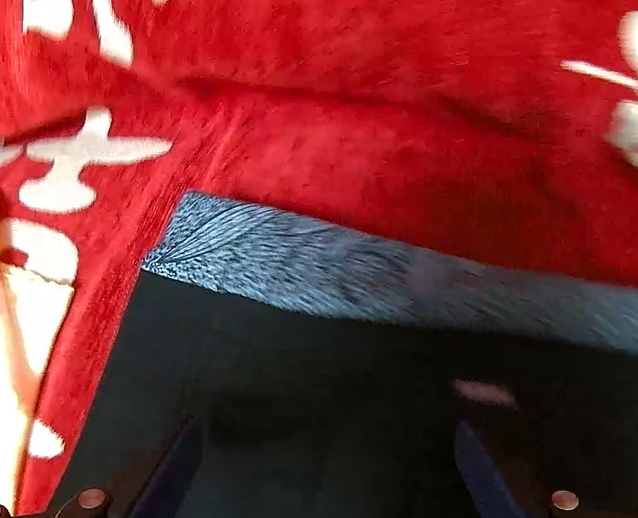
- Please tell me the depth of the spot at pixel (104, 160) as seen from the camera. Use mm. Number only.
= 188
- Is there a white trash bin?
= No, there isn't.
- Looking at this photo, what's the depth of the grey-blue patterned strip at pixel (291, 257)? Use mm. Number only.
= 148
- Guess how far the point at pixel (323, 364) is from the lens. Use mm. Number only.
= 132
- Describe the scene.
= A soft red cloth with pale printed shapes fills the background. On it lies a dark item with a grey-blue patterned strip along its top edge, and part of a cream item shows at the left. Parts of the gripper are visible at the bottom.
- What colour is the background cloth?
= Red with whitish shapes.
